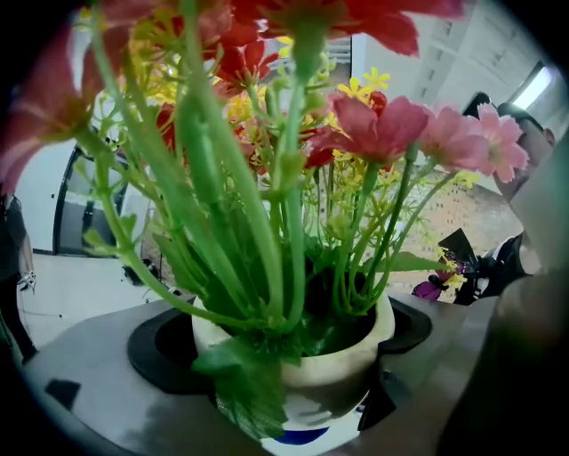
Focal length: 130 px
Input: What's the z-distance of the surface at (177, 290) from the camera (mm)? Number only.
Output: 1512
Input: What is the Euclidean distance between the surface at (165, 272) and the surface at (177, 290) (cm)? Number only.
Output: 91.5
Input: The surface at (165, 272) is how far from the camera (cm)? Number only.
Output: 200.3
